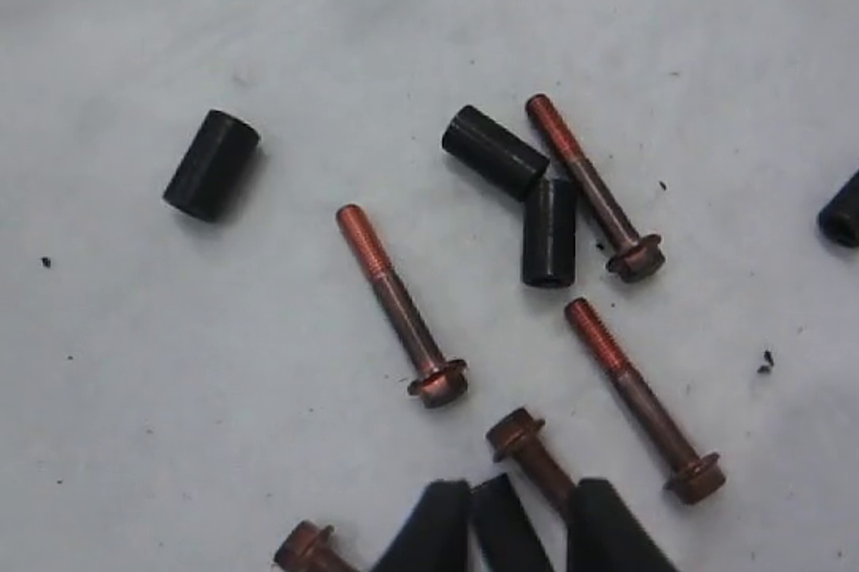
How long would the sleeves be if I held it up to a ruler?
3.5 cm
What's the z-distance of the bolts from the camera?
24.5 cm
